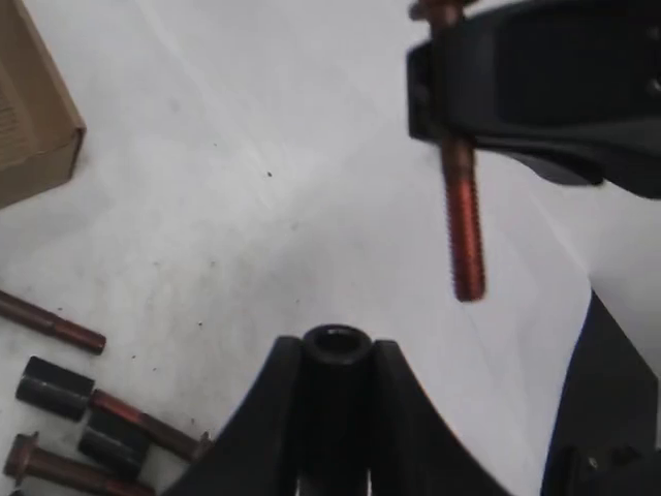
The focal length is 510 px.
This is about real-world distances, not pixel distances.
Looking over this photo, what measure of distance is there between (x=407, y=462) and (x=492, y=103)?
7.3 cm

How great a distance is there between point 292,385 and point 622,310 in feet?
1.71

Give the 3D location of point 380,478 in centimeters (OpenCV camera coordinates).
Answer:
(1.0, 4.9, 10.0)

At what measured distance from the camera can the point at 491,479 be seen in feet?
0.25

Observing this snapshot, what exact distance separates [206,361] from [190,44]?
0.742 ft

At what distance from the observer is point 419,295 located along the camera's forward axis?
0.37 m

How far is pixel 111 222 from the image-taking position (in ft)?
0.91

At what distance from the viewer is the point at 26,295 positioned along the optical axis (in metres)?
0.24

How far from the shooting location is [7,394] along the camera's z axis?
22.5 cm

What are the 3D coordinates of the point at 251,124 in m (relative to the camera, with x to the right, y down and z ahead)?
(-0.056, -0.072, 0.362)

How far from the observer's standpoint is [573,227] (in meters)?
0.51

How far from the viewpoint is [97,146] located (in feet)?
0.96

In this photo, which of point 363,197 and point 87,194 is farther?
point 363,197

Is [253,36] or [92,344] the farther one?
[253,36]

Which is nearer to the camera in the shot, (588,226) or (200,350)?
(200,350)

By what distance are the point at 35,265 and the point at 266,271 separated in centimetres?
12.2

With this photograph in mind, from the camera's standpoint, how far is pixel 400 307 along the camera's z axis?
35.7 centimetres

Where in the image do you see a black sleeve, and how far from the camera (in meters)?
(336, 342), 0.107 meters
